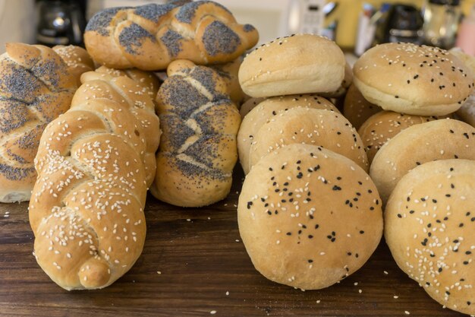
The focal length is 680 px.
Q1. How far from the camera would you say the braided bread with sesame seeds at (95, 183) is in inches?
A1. 19.7 in.

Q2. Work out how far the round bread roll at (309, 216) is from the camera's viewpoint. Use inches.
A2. 19.2 in.

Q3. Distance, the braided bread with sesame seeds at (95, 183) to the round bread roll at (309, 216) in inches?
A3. 6.3 in.

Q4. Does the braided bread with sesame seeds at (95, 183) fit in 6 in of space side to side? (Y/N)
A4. Y.

